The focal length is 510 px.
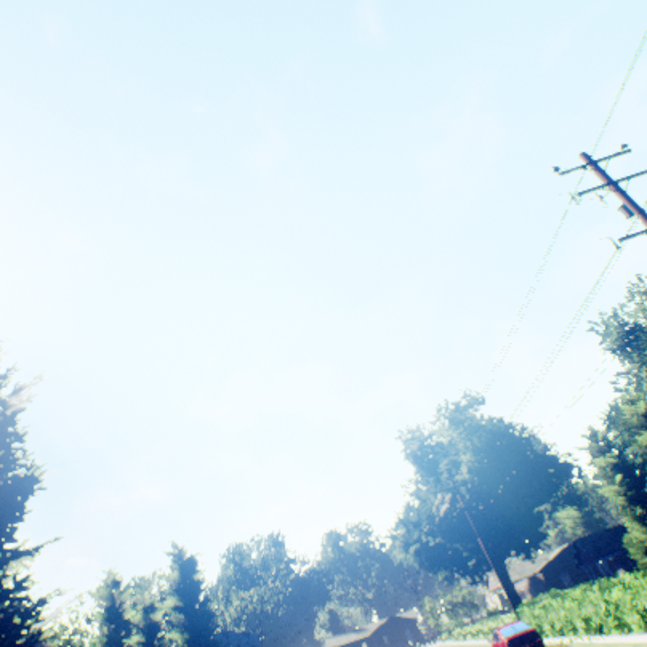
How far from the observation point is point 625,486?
138 feet

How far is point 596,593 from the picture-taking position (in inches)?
1012

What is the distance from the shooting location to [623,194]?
47.5 ft

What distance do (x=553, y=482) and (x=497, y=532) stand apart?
17.1 metres

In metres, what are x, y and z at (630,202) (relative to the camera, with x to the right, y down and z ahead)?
(7.66, -3.03, 14.33)

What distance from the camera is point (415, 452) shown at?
207ft

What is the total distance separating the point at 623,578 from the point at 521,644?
2029 cm

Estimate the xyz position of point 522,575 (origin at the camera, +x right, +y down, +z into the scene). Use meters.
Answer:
(25.92, 34.06, 71.86)

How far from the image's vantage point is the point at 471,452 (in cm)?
5687

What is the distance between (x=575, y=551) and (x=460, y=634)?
19.2 meters

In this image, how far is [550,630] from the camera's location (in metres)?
34.1

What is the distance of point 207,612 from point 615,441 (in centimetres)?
4978

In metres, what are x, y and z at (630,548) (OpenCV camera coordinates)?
(22.20, 16.83, 40.83)

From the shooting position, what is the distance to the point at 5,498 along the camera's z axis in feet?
26.7

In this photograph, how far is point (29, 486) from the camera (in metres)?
8.63

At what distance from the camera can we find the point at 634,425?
45204mm

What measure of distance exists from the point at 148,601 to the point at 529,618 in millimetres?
47376
